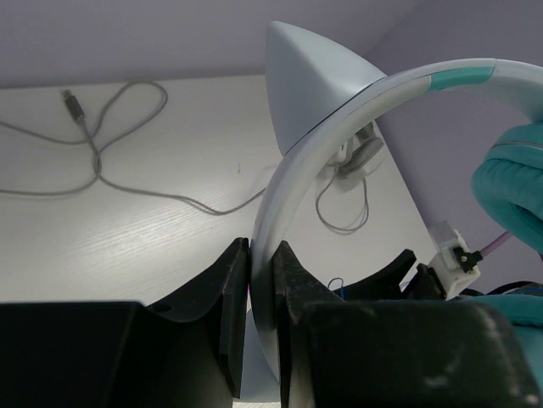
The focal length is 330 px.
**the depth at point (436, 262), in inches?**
14.7

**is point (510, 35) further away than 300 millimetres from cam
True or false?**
True

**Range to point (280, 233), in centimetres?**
12.1

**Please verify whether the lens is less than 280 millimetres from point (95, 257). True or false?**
False

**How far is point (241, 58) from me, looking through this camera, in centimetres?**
62.2

